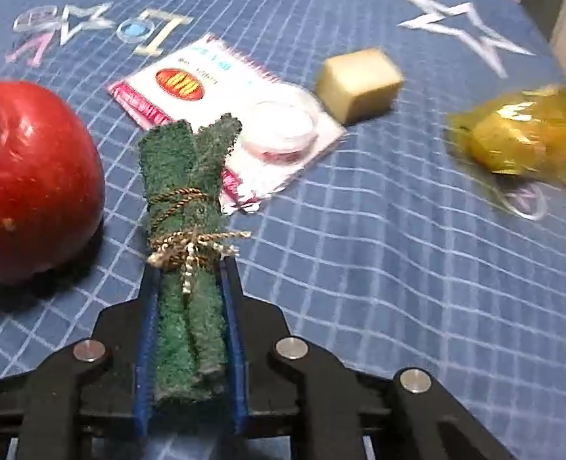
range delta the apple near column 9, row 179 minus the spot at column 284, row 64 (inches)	-5.7
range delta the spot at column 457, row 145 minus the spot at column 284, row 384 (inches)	5.7
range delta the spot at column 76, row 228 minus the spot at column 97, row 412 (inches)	2.4
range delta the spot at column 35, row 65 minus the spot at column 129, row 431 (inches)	6.3
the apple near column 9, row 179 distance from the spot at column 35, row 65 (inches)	7.0
